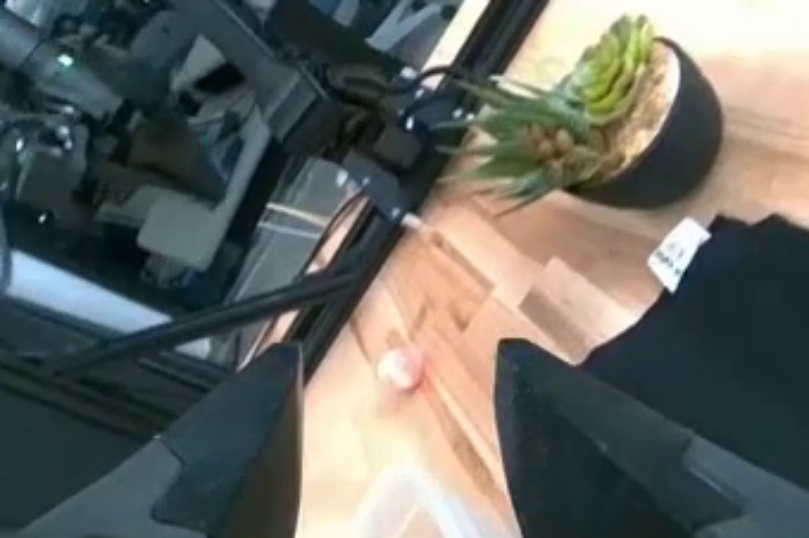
Question: Quick one: in the image, is the black cloth at <788, 355> right of the small succulent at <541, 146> or left of it?
Answer: right

Question: Is the black cloth at <788, 355> down or up from the small succulent as it appears in the image?
Answer: down

Question: Moving forward 80cm, would the gripper's fingertips go farther than the small succulent? (yes/no)
Answer: Yes

